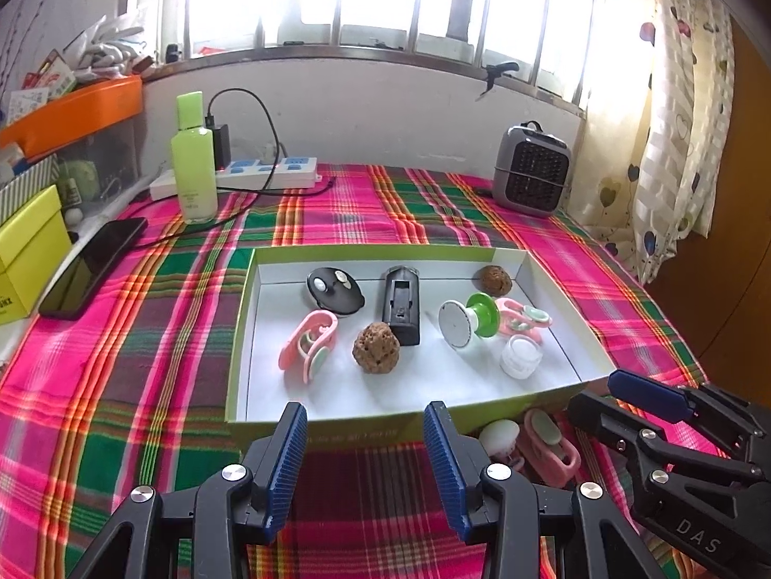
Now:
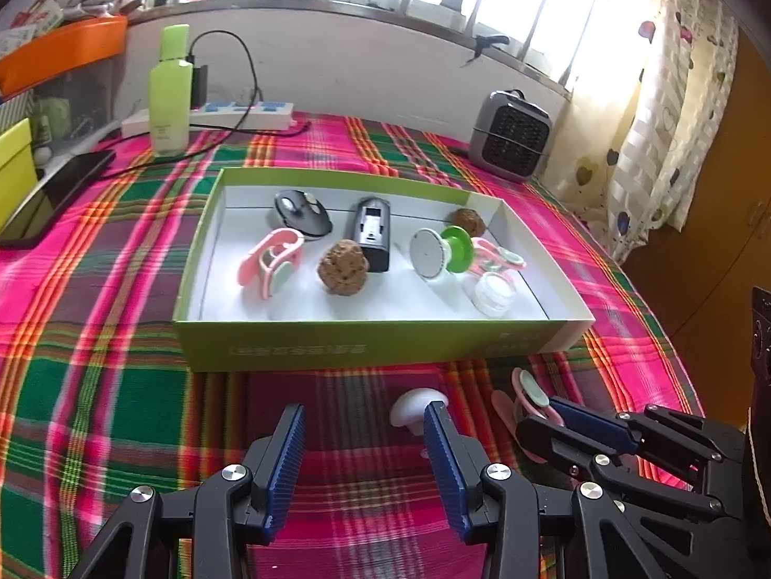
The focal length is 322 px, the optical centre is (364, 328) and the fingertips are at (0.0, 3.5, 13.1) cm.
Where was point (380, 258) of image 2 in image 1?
[410, 334]
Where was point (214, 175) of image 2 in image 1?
[246, 247]
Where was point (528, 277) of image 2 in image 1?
[555, 331]
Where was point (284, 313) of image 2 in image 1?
[324, 394]
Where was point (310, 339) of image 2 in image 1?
[348, 429]
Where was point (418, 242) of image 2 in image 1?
[446, 314]
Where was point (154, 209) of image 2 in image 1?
[192, 285]
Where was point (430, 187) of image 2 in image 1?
[456, 247]
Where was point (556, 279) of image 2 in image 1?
[582, 333]
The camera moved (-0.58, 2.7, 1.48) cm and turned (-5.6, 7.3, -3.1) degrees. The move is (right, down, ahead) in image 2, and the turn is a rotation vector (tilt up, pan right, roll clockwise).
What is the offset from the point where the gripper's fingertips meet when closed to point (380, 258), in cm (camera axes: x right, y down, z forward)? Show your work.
Same point in image 1: (410, 334)
Lens distortion: small
With the camera's turn undone = (410, 334) rotated by (5.6, -7.3, 3.1) degrees = (369, 304)
Shift in y = 304 − 258 = 46 px
Pixels from centre = 304 − 328 = -24 px
Depth = (focal length × move down − pixels from centre × move ahead) / shift = (322 × 2.7 − (-24) × 1.48) / 46 = (869.4 − (-35.52)) / 46 = 904.92 / 46 = 19.7 cm
Right of the camera = (x − centre x) × depth / focal length = (380 − 364) × 19.7 / 322 = 1.0 cm
Down from the camera = (y − centre y) × depth / focal length = (258 − 328) × 19.7 / 322 = -4.3 cm
Offset = (right, down, depth) − fingertips = (1.0, -4.3, 19.7) − (0.0, 3.5, 13.1) = (1.0, -7.8, 6.6) cm
Between the fingers? no
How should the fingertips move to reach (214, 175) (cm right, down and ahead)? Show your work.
Same point in image 1: (246, 247)
Lens distortion: too large to triangulate
Depth by eye ≈ 24.9 cm
Right of the camera ≈ -13.8 cm
Down from the camera ≈ -14.1 cm
Offset = (right, down, depth) − fingertips = (-13.8, -14.1, 24.9) − (0.0, 3.5, 13.1) = (-13.8, -17.6, 11.8) cm
Between the fingers? no
